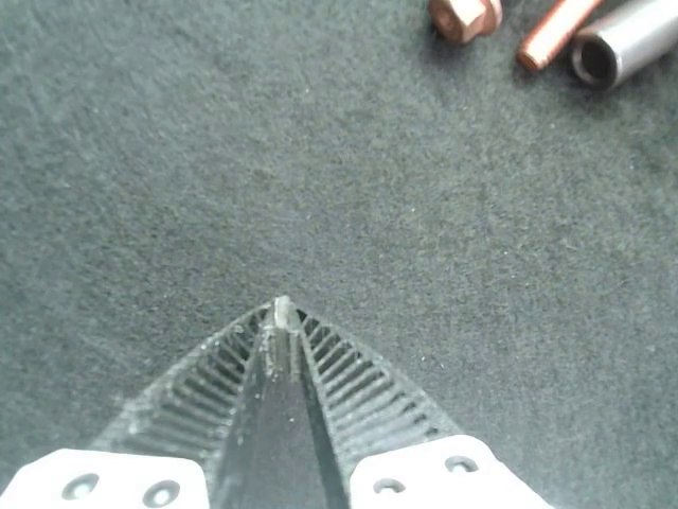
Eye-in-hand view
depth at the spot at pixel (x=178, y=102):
147 mm
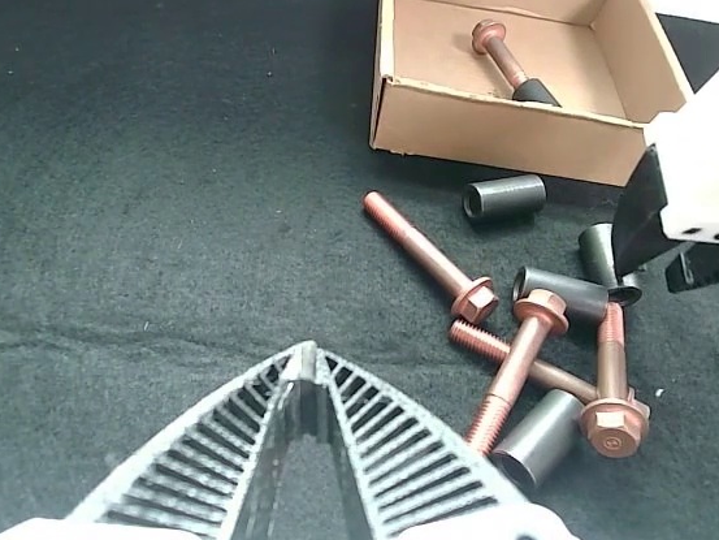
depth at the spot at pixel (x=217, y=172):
310 mm
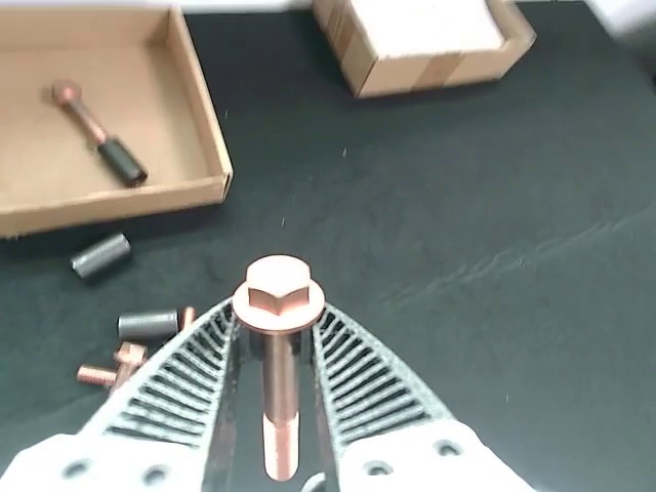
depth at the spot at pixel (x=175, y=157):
405 mm
